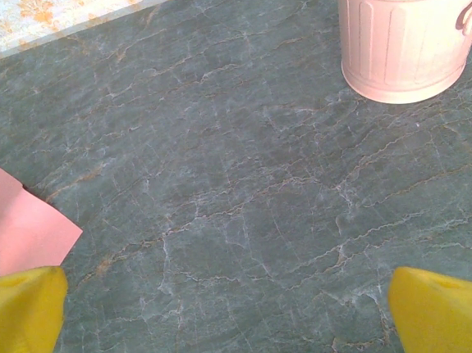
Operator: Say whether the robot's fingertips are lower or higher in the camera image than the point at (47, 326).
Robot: higher
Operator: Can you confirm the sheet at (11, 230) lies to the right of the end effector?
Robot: no
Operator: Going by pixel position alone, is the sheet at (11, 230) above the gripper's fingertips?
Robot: yes
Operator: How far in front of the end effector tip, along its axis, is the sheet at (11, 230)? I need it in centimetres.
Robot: approximately 20 cm
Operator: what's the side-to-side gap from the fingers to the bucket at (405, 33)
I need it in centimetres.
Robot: right: 11 cm
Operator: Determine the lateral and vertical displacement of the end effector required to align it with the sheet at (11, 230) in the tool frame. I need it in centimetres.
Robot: left: 23 cm; down: 14 cm
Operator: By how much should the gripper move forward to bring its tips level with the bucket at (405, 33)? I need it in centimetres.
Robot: approximately 14 cm
